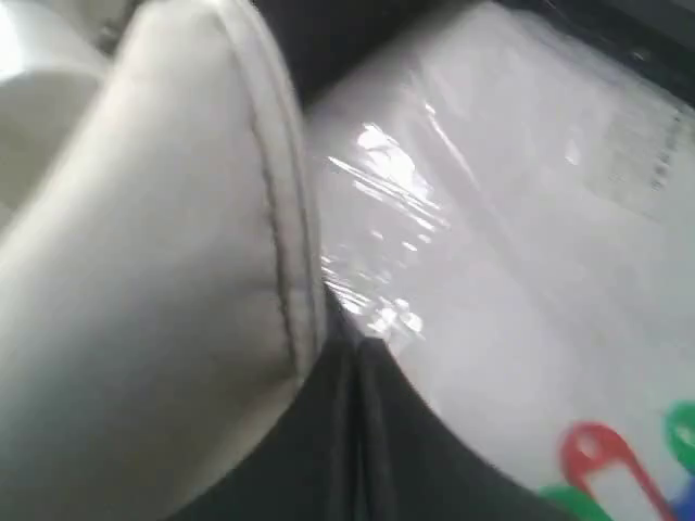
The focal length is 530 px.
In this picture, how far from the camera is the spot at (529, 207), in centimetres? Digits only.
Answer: 21.5
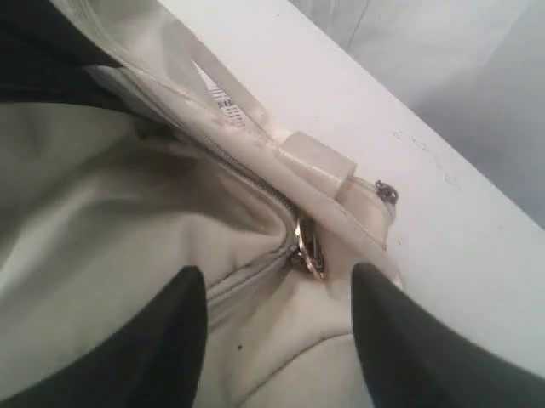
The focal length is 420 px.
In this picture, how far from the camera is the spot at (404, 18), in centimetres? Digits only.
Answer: 50.3
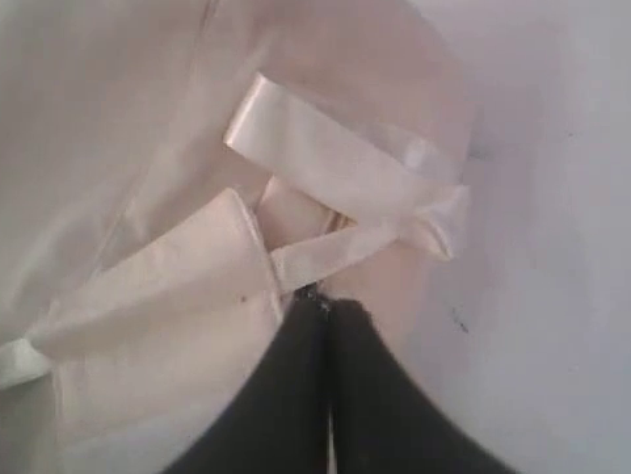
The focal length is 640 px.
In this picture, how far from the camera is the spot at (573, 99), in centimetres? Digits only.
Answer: 40.4
